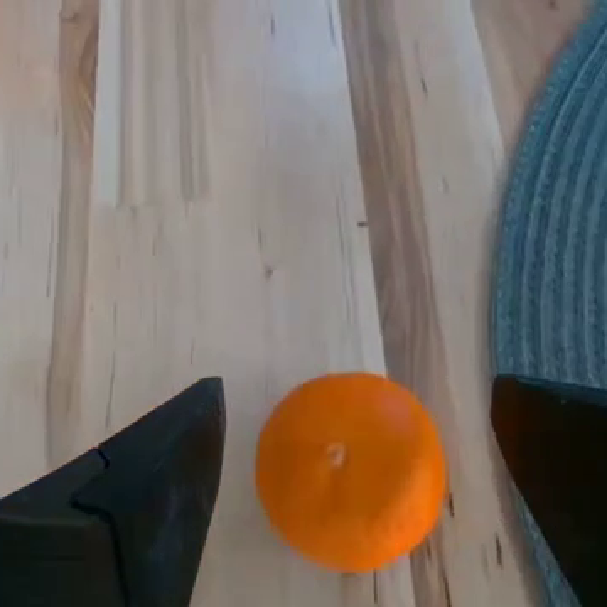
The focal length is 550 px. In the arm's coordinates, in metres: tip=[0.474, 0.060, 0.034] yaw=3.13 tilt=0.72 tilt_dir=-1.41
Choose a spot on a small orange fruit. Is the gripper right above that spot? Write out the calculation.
Small orange fruit: at (349, 469)
Where the gripper would land: (367, 406)
Gap right in the image ≈ -0.004 m
Gap up in the image ≈ -0.013 m
Image right, in the arm's axes = (cos(yaw), sin(yaw)) = (cos(3.13), sin(3.13)) = (-1.000, 0.012)
Image up, in the arm's axes = (-sin(yaw), cos(yaw)) = (-0.012, -1.000)
Move = gap right · image right + gap up · image up = -0.004 · (-1.000, 0.012) + (-0.013) · (-0.012, -1.000) = (0.004, 0.013) m
New position = tip + move = (0.474, 0.060) + (0.004, 0.013) = (0.478, 0.073) m
Distance to move = √(0.004² + 0.013²) = 0.014 m
Lined up (within 0.02 m)? 0.014 < 0.02, so yes
